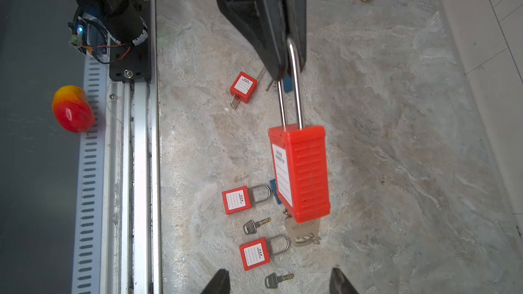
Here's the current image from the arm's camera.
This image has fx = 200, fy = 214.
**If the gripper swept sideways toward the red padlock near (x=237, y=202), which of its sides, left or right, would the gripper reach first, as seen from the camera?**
Right.

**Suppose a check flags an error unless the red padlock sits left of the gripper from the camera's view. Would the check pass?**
Yes.

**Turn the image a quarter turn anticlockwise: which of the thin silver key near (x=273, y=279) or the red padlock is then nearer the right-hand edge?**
The thin silver key.

